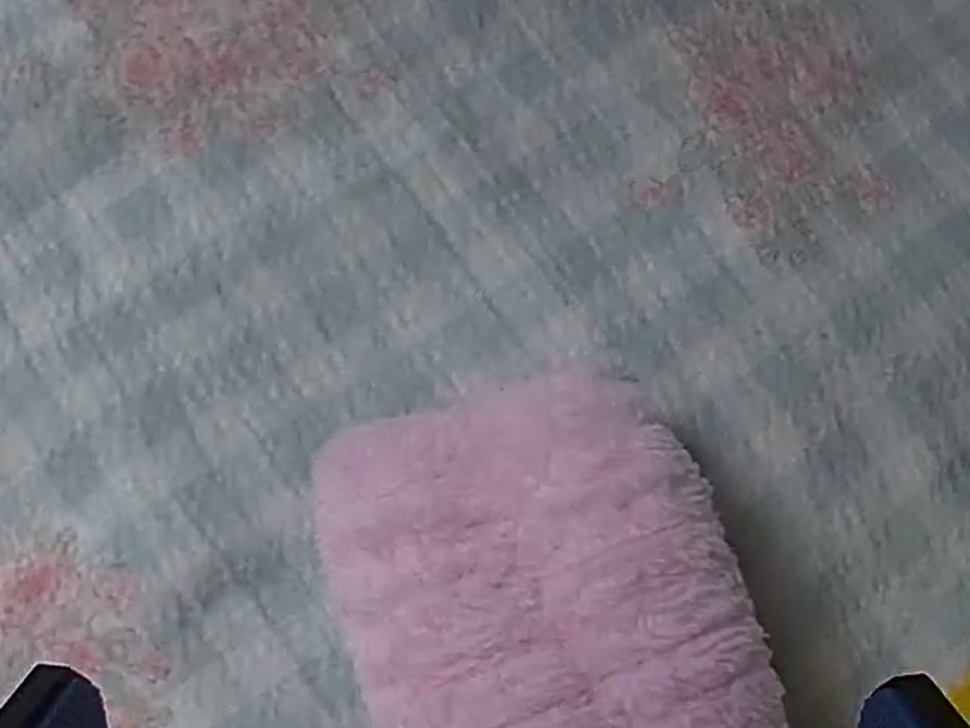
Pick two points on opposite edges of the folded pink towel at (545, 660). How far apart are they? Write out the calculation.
Physical size ≈ 4.8 cm
Opposite edges: (371, 721), (747, 590)
Apparent size = √((747 − 371)² + (721 − 590)²) = 398 px
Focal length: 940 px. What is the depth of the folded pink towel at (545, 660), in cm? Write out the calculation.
Distance = focal length × physical size ÷ apparent size = 940 × 4.8 ÷ 398 = 11.3 cm
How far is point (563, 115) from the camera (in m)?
0.163
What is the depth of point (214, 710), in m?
0.141
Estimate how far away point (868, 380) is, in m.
0.156
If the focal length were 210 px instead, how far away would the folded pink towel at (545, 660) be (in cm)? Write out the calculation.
Distance = focal length × physical size ÷ apparent size = 210 × 4.8 ÷ 398 = 2.5 cm
